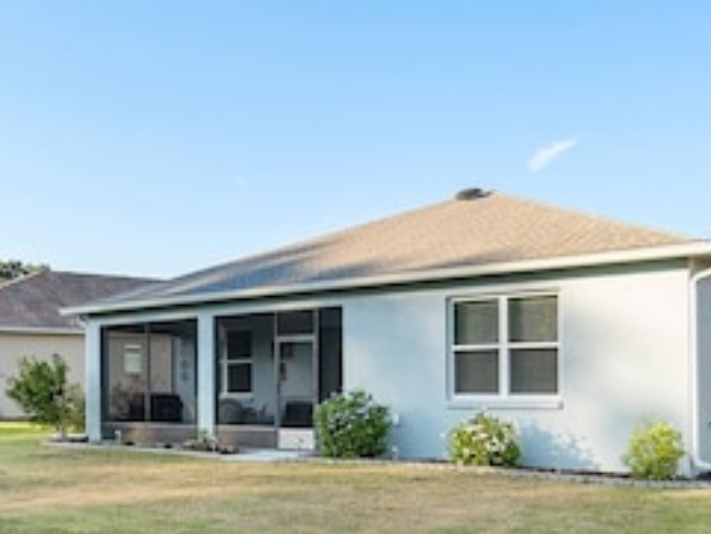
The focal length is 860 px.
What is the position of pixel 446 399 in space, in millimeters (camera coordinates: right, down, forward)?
(1238, 1864, 11690)

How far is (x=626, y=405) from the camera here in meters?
10.4

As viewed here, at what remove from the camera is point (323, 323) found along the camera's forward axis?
542 inches

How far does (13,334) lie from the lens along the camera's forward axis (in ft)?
80.4

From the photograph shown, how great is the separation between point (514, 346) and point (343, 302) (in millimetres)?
2801

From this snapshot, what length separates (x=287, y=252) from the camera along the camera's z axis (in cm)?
1592

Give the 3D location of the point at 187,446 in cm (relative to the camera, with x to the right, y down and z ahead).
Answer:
(-287, 310, 1423)

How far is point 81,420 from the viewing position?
55.1ft

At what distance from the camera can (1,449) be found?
550 inches

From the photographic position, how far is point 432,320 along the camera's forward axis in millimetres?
11975

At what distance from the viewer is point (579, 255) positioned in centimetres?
1065

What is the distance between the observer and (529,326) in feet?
37.1

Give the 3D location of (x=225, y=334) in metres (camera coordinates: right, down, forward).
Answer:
(-2.44, 1.33, 15.89)
